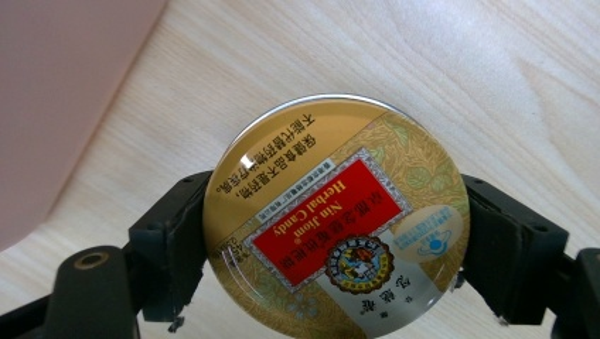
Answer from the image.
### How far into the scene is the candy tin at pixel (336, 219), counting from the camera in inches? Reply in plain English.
The camera is separated from the candy tin at pixel (336, 219) by 3 inches.

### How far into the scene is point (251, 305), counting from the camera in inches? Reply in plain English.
The camera is separated from point (251, 305) by 3 inches.

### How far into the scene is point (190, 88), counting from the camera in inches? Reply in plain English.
The camera is separated from point (190, 88) by 5 inches.

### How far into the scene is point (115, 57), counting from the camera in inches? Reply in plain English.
The camera is separated from point (115, 57) by 5 inches.

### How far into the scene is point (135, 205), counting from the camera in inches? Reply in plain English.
The camera is separated from point (135, 205) by 6 inches.

